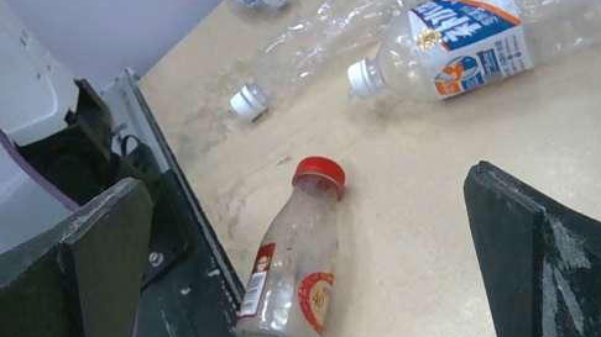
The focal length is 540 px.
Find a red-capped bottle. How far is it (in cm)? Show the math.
Location: (294, 268)
Opposite edges: (259, 245), (337, 266)
Size in pixels = sqrt((337 - 259)**2 + (266 - 245)**2) = 81 px
Actual size ~ 6.1 cm
Depth = focal length * actual size / size in pixels = 540 * 6.1 / 81 = 40.7 cm
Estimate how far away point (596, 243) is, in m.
0.080
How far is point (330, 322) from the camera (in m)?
0.407
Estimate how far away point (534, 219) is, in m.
0.096
